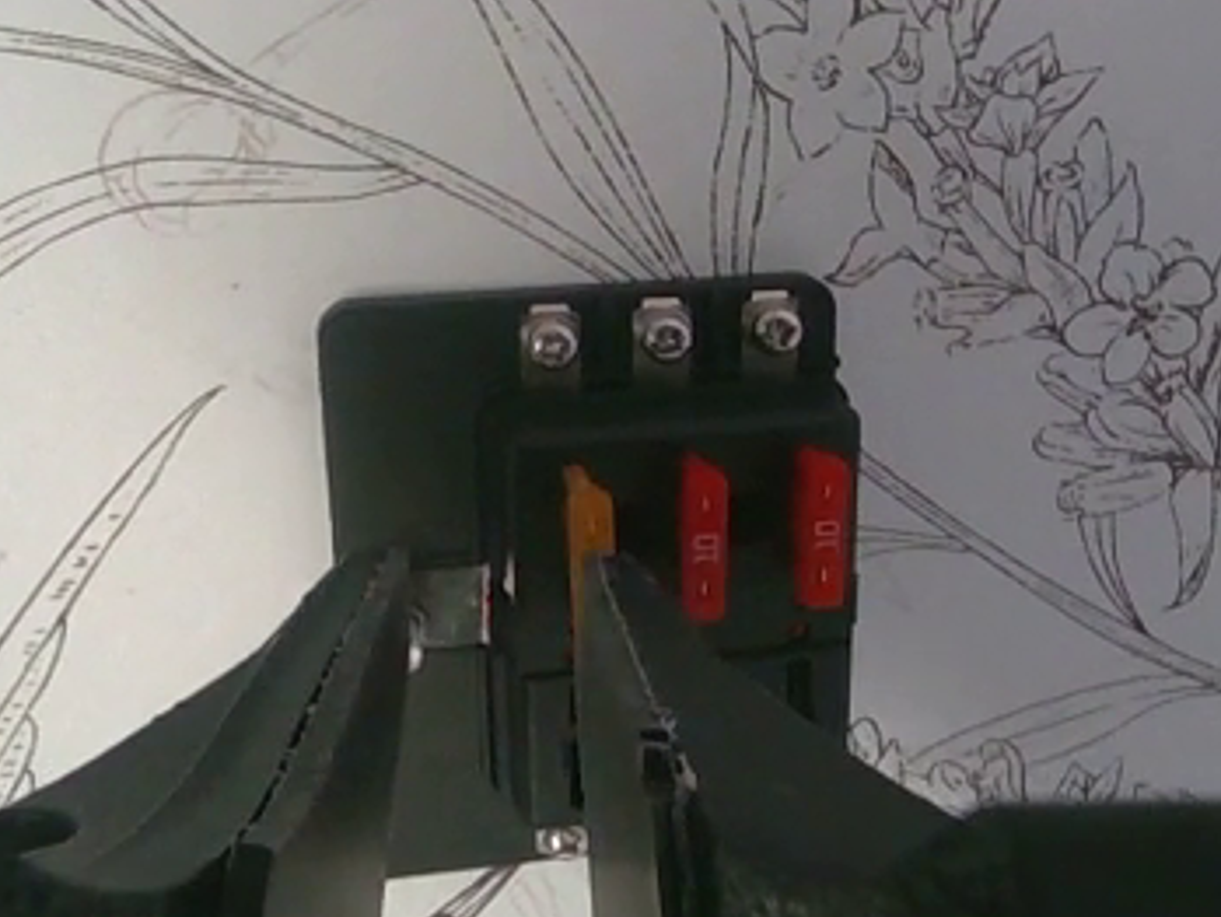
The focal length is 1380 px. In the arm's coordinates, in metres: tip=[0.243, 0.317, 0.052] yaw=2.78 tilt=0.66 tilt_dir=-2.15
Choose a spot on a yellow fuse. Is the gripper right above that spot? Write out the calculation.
Yellow fuse: at (589, 512)
Going straight down, the gripper lands at: (422, 481)
Offset right in the picture ≈ 0.019 m
Offset up in the picture ≈ 0.001 m
Picture right, in the arm's axes = (cos(yaw), sin(yaw)) = (cos(2.78), sin(2.78)) = (-0.935, 0.354)
Picture up, in the arm's axes = (-sin(yaw), cos(yaw)) = (-0.354, -0.935)
Move = offset right · picture right + offset up · picture up = 0.019 · (-0.935, 0.354) + 0.001 · (-0.354, -0.935) = (-0.018, 0.006) m
Target = tip + move = (0.243, 0.317) + (-0.018, 0.006) = (0.225, 0.323) m
Length of the move = √((-0.018)² + 0.006²) = 0.019 m
Lined up (within 0.02 m)? 0.019 < 0.02, so yes
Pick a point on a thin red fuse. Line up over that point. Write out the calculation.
Thin red fuse: at (823, 477)
Going straight down, the gripper lands at: (422, 481)
Offset right in the picture ≈ 0.049 m
Offset up in the picture ≈ 0.004 m
Picture right, in the arm's axes = (cos(yaw), sin(yaw)) = (cos(2.78), sin(2.78)) = (-0.935, 0.354)
Picture up, in the arm's axes = (-sin(yaw), cos(yaw)) = (-0.354, -0.935)
Move = offset right · picture right + offset up · picture up = 0.049 · (-0.935, 0.354) + 0.004 · (-0.354, -0.935) = (-0.047, 0.014) m
Target = tip + move = (0.243, 0.317) + (-0.047, 0.014) = (0.196, 0.331) m
Length of the move = √((-0.047)² + 0.014²) = 0.049 m
Lined up to begin with (within 0.02 m)? 0.049 ≥ 0.02, so no
